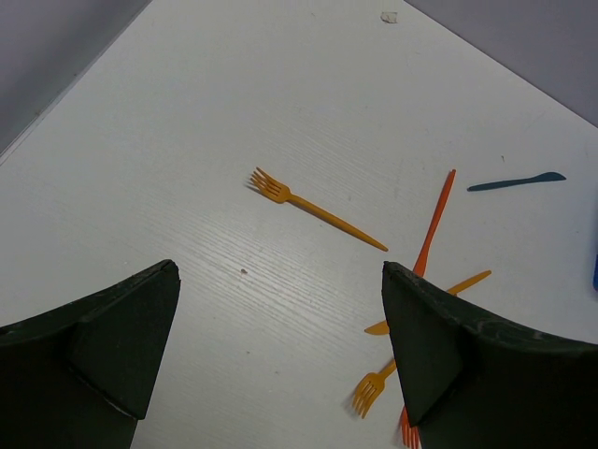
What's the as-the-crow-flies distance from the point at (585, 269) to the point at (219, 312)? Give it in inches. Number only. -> 19.8
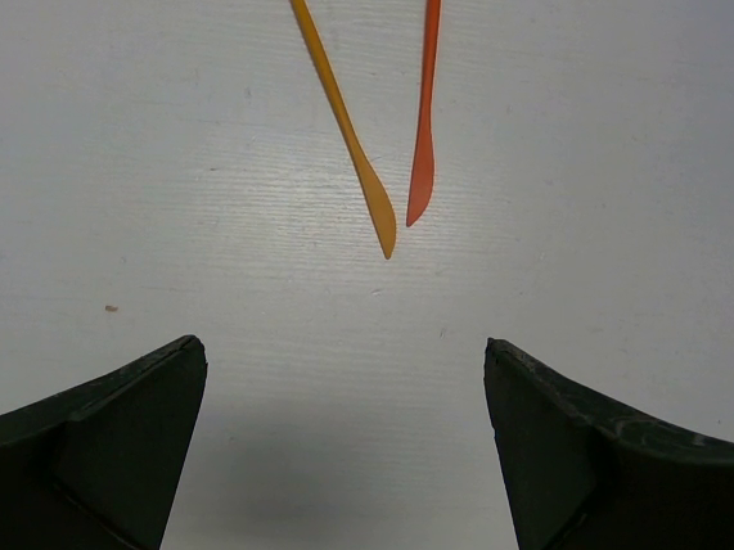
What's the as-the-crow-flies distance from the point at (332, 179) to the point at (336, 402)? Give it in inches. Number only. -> 5.4
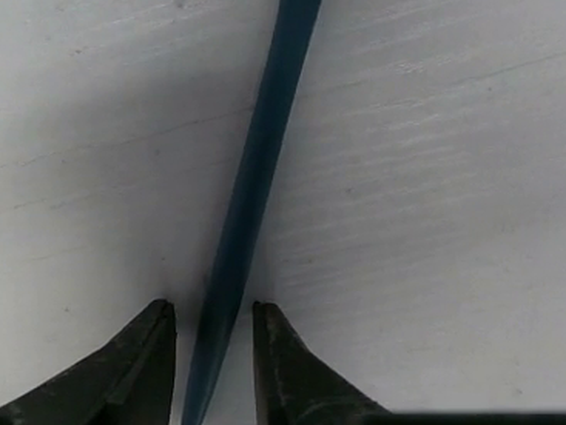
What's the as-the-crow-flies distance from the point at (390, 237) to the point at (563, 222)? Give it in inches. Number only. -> 1.5
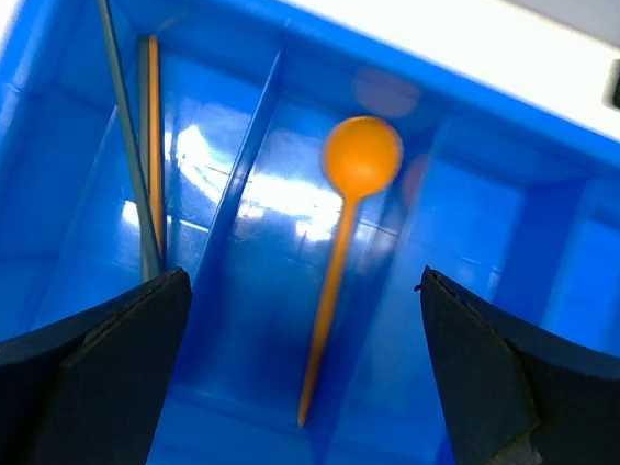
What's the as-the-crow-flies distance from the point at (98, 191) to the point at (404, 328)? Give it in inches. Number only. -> 7.4
